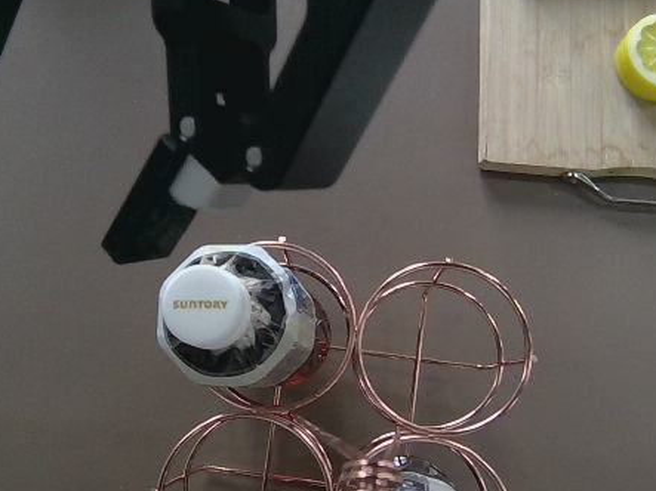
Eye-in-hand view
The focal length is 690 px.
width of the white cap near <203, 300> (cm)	3.3
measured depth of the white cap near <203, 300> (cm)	25.7
